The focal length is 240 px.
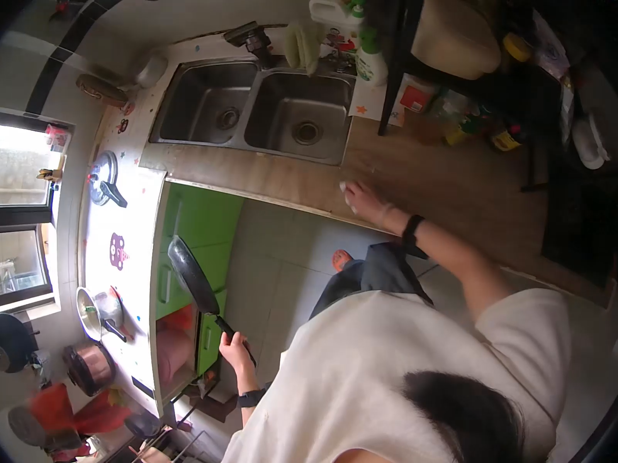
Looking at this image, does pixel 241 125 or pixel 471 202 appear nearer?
pixel 471 202

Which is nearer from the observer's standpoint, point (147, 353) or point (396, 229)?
point (396, 229)

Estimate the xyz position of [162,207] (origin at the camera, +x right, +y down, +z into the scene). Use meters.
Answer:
(-0.501, -0.086, 0.701)

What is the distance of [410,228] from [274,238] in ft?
3.224

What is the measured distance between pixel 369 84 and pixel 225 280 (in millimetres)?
1304

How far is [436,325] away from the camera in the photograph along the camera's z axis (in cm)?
22.4

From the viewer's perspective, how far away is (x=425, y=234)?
405 millimetres

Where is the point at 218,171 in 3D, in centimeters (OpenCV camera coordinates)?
(-26.1, -17.6, 64.0)

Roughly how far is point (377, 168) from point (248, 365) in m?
0.553

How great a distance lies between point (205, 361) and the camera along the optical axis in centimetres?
117.9

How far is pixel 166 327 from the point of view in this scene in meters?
0.846

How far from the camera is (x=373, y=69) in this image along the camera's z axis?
49.4cm

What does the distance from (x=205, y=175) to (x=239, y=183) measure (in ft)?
0.397

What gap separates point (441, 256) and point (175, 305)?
100.5 centimetres

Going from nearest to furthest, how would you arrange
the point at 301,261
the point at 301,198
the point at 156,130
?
the point at 301,198 → the point at 156,130 → the point at 301,261

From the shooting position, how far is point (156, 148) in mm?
685

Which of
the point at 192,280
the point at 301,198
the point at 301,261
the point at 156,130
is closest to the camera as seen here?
the point at 192,280

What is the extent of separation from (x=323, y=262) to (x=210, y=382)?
1.281 metres

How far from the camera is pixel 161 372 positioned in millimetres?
836

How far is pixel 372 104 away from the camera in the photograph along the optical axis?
0.572 m

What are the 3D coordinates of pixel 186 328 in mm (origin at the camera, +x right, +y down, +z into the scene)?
(-638, 505, 1049)

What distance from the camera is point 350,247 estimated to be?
4.421 ft

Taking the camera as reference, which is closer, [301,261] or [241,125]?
[241,125]
